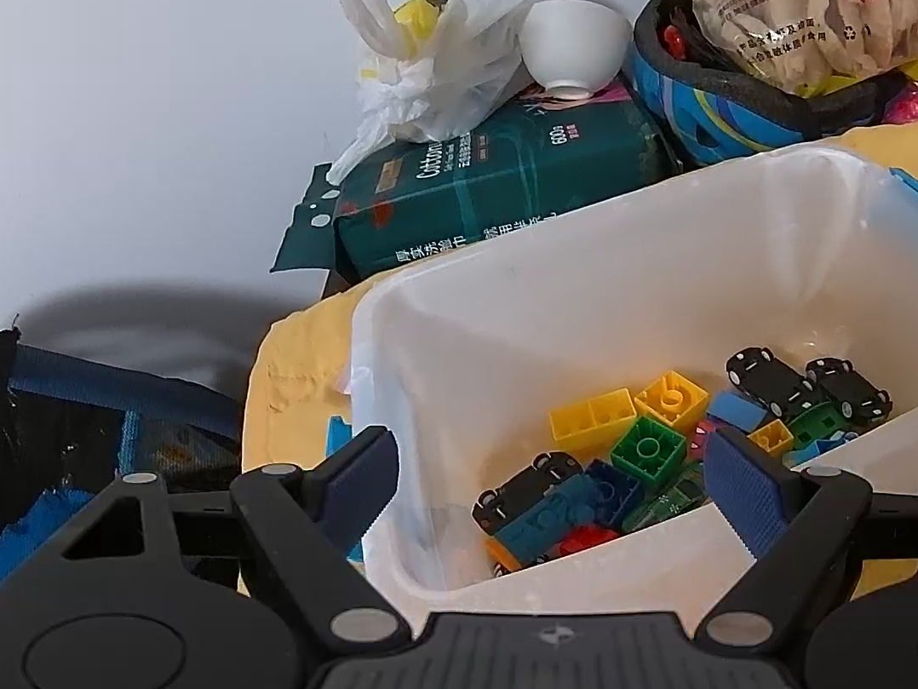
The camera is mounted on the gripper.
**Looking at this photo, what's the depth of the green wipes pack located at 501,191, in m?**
About 0.474m.

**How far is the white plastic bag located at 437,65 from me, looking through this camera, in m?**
About 0.445m.

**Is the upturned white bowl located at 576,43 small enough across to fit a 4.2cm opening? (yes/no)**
No.

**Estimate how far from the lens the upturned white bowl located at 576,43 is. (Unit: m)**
About 0.487m.

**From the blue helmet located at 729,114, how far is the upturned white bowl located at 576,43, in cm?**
About 13.7cm.

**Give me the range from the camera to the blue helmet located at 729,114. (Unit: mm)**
About 453mm.

